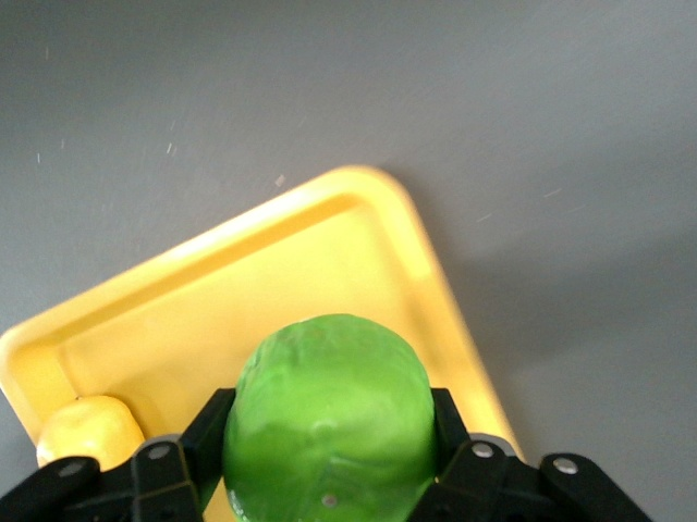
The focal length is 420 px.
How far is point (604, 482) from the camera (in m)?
0.096
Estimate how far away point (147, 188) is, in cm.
29.9
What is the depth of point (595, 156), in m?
0.252
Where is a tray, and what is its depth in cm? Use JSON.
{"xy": [272, 250], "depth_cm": 29.0}
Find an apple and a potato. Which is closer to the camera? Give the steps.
Apple: at (327, 419), depth ≈ 11.4 cm
Potato: at (87, 430), depth ≈ 28.6 cm
Compare the depths: 11.4 < 28.6
Closer: apple
